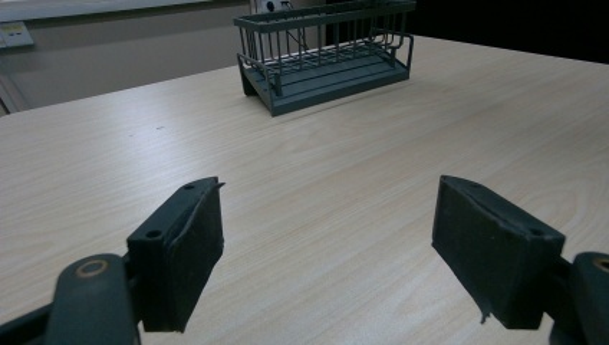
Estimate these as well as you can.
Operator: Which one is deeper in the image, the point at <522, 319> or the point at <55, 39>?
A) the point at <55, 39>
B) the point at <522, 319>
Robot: A
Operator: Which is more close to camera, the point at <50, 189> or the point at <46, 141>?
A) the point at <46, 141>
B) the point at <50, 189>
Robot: B
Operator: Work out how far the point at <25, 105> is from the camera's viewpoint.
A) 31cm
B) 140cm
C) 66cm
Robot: B
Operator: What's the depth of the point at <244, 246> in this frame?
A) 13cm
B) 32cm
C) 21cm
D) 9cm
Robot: C
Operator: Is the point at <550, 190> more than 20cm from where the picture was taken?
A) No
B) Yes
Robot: B
